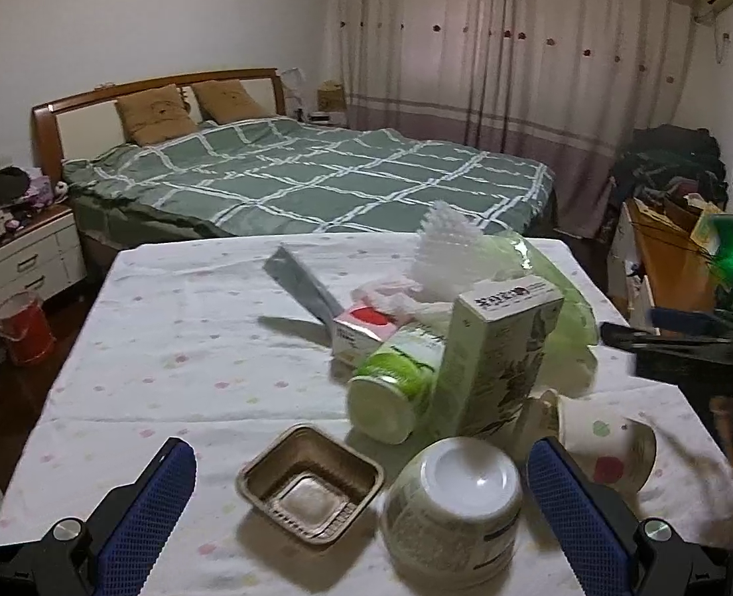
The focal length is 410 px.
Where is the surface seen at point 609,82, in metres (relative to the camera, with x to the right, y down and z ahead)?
(1.723, -1.568, 2.231)

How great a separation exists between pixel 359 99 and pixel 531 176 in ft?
6.506

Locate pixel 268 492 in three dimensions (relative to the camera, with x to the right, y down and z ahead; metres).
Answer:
(-0.061, 0.121, 0.229)

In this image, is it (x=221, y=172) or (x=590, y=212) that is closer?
(x=221, y=172)

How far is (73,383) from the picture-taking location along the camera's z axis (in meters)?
0.298

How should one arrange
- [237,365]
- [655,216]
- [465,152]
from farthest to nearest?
[465,152]
[655,216]
[237,365]

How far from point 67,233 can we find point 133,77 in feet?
3.544

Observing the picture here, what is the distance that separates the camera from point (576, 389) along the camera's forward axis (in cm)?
33.2

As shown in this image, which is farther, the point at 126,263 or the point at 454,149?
the point at 454,149

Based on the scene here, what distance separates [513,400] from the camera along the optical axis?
0.273 meters

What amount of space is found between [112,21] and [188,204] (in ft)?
5.176

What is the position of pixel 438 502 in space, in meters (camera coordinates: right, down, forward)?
(0.036, 0.100, 0.182)

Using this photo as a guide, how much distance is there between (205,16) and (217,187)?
1.739m

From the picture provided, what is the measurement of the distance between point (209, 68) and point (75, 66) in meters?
0.983

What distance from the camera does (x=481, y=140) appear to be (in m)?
2.901

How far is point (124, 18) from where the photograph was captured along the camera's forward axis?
163.9 centimetres

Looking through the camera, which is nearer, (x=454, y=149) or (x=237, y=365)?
(x=237, y=365)

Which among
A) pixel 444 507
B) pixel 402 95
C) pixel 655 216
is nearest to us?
pixel 444 507

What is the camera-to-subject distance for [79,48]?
149.2cm

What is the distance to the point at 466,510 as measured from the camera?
0.178m

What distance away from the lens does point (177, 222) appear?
3.944 ft

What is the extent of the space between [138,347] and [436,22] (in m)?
3.289

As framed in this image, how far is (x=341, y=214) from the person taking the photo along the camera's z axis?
1170 mm
